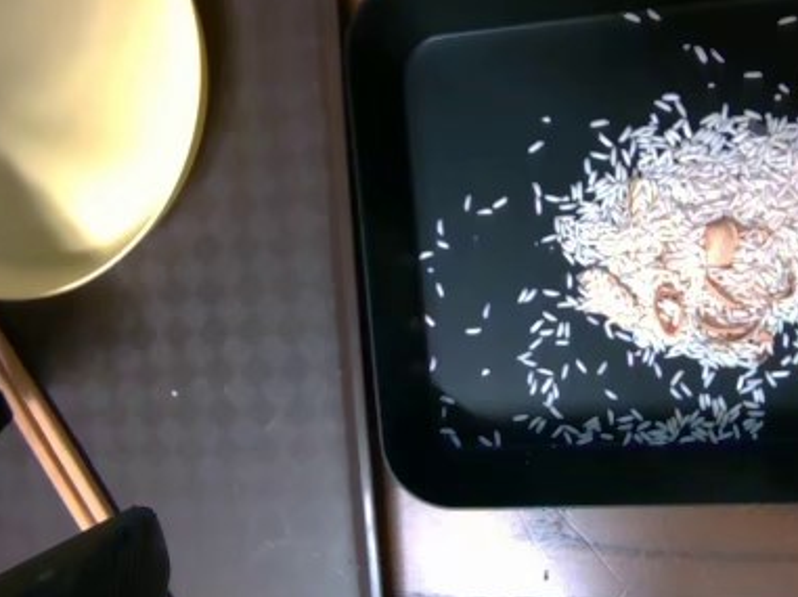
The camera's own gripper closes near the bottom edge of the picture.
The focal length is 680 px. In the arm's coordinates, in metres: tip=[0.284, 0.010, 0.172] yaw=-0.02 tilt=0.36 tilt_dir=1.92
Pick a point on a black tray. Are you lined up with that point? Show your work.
Black tray: at (495, 45)
Where the gripper would land: (549, 365)
Gap right in the image ≈ -0.021 m
Gap up in the image ≈ 0.125 m
Image right, in the arm's axes = (cos(yaw), sin(yaw)) = (cos(-0.02), sin(-0.02)) = (1.000, -0.020)
Image up, in the arm's axes = (-sin(yaw), cos(yaw)) = (0.020, 1.000)
Move = gap right × image right + gap up × image up = -0.021 × (1.000, -0.020) + 0.125 × (0.020, 1.000) = (-0.019, 0.125) m
Target = tip + move = (0.284, 0.010) + (-0.019, 0.125) = (0.265, 0.135) m
Length of the move = √((-0.019)² + 0.125²) = 0.126 m
Lined up (within 0.02 m)? 0.126 ≥ 0.02, so no
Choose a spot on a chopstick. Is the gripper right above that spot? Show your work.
Chopstick: at (76, 482)
Where the gripper would land: (549, 365)
Gap right in the image ≈ -0.217 m
Gap up in the image ≈ -0.060 m
Image right, in the arm's axes = (cos(yaw), sin(yaw)) = (cos(-0.02), sin(-0.02)) = (1.000, -0.020)
Image up, in the arm's axes = (-sin(yaw), cos(yaw)) = (0.020, 1.000)
Move = gap right × image right + gap up × image up = -0.217 × (1.000, -0.020) + (-0.060) × (0.020, 1.000) = (-0.218, -0.056) m
Target = tip + move = (0.284, 0.010) + (-0.218, -0.056) = (0.066, -0.046) m
Length of the move = √((-0.218)² + (-0.056)²) = 0.225 m
Lined up (within 0.02 m)? 0.225 ≥ 0.02, so no
